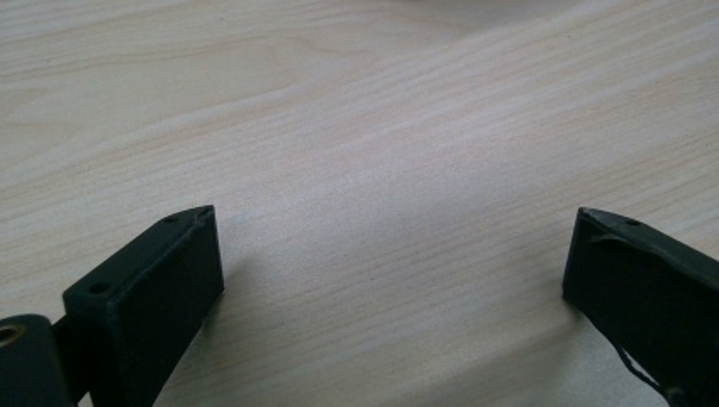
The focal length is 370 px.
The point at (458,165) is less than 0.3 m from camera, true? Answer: yes
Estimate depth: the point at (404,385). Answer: 0.090 m
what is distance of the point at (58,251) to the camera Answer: 0.106 m
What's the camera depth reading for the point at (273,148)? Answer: 0.121 m
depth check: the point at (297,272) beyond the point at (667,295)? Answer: yes
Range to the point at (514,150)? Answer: 0.121 m
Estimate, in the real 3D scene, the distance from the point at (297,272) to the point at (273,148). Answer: 0.043 m
